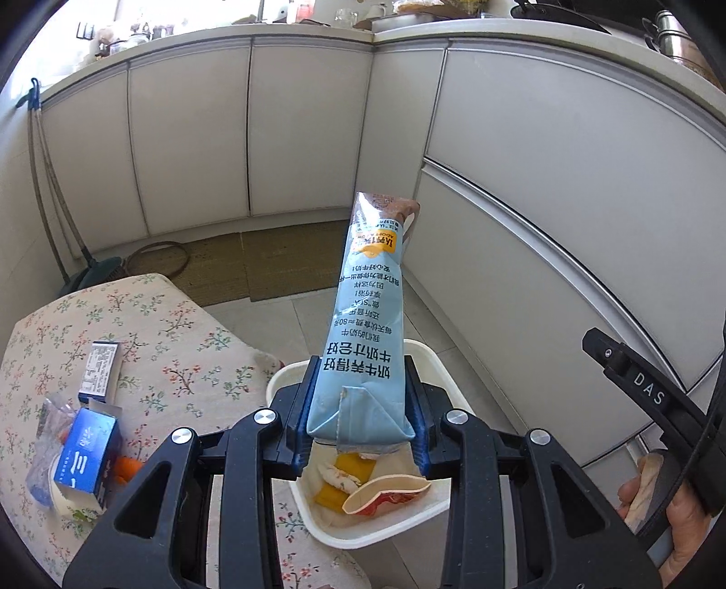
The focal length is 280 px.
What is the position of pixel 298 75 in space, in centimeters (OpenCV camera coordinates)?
(-20.0, -68.8, 65.6)

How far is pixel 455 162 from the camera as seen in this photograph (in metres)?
0.53

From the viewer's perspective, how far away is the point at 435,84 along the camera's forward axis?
0.50 metres

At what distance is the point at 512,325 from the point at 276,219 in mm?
883

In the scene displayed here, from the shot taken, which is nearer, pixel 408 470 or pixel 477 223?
pixel 408 470

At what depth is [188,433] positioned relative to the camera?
63mm

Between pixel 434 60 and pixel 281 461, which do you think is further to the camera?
pixel 434 60

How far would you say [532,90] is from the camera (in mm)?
306

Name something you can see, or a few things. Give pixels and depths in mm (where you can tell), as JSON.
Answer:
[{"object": "floral cloth", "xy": [159, 326], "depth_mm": 331}, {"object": "flattened light-blue milk carton", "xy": [369, 326], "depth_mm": 98}, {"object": "white trash bin", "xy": [384, 533], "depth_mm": 190}, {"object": "smaller printed box", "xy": [100, 372]}, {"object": "woven mat", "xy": [272, 258], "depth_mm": 904}, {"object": "broom", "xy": [91, 267]}]

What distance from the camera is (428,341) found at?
28.72 inches

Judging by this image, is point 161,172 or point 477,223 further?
point 161,172

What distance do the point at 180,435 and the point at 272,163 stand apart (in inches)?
37.39

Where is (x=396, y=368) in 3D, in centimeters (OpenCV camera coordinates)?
(1.1, 2.4, 9.2)

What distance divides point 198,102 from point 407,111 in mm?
619

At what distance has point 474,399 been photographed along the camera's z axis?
603 mm

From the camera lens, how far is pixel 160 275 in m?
0.41

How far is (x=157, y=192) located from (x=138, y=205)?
89 millimetres

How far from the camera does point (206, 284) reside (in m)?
0.77
